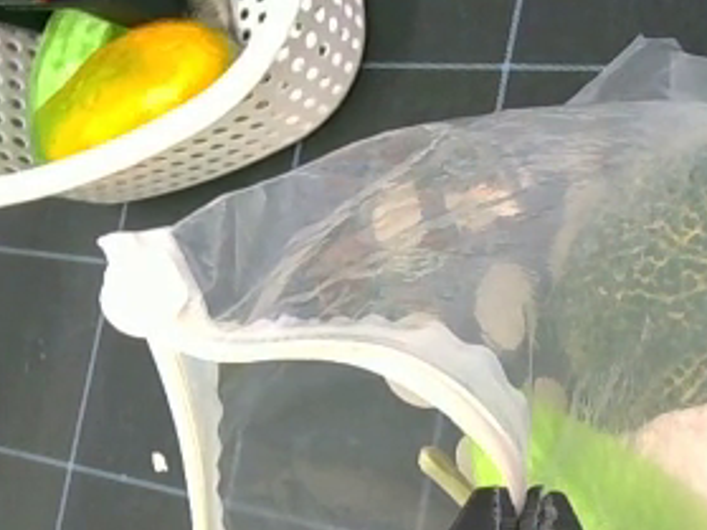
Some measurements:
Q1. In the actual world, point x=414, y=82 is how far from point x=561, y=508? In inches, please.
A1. about 14.5 inches

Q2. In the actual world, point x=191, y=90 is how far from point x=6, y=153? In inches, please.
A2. about 5.6 inches

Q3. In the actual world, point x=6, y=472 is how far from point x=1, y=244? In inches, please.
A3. about 5.1 inches

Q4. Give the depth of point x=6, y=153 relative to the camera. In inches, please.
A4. about 21.8 inches

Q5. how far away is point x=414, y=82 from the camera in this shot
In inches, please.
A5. about 18.7 inches

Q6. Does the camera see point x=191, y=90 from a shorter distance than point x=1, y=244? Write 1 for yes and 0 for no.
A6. 1

